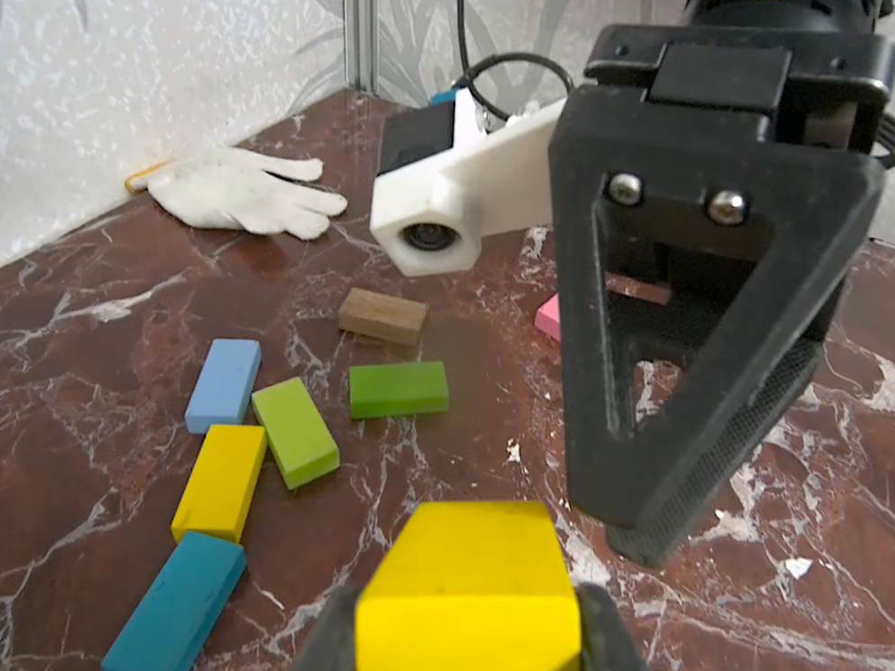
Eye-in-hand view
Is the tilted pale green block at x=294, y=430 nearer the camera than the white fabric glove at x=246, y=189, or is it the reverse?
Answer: the tilted pale green block
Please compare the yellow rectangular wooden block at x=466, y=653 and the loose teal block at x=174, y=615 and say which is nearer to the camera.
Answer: the yellow rectangular wooden block
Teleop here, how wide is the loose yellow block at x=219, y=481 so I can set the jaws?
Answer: 3.5 cm
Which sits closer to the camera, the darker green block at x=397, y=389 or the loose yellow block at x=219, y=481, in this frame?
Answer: the loose yellow block
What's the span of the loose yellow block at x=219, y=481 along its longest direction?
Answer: 5.7 cm
